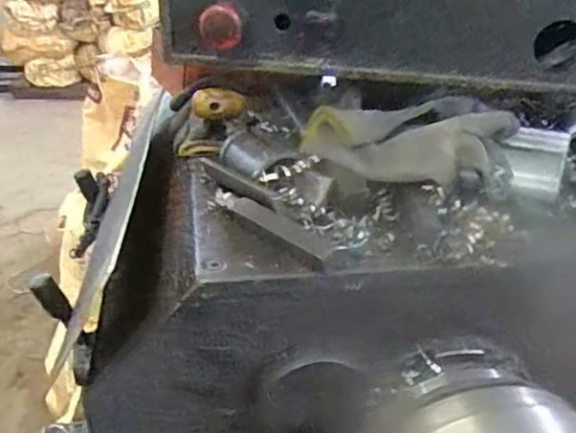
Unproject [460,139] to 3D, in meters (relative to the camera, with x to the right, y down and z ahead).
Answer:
(0.146, -0.065, 0.503)

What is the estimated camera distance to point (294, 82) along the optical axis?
1.897 ft

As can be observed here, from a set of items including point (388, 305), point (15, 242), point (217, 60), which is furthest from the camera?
point (15, 242)

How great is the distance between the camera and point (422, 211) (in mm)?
492

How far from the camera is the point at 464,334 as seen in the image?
1.602 ft

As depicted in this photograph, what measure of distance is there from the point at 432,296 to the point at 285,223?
0.426ft

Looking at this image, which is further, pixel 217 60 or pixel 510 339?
pixel 217 60

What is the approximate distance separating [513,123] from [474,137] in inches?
2.11

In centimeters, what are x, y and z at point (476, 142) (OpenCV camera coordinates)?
(15.9, -6.2, 49.9)

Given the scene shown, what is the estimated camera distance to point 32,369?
1855mm

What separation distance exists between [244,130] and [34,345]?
1.633 metres

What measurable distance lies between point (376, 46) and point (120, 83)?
1.494 metres

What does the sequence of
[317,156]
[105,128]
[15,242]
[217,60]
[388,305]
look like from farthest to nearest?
[15,242] → [105,128] → [217,60] → [317,156] → [388,305]

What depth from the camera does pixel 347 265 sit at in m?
0.443

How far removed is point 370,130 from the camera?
1.726 feet

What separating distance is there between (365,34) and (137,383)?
0.360m

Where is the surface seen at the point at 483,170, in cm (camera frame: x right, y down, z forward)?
(16.0, -3.7, 48.5)

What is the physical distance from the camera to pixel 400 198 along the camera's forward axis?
503 mm

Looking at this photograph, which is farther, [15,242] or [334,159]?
[15,242]

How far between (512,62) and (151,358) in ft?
1.328

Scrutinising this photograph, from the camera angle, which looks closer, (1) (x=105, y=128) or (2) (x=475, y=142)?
(2) (x=475, y=142)

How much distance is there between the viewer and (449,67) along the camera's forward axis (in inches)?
21.61

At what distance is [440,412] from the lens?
41.8 centimetres
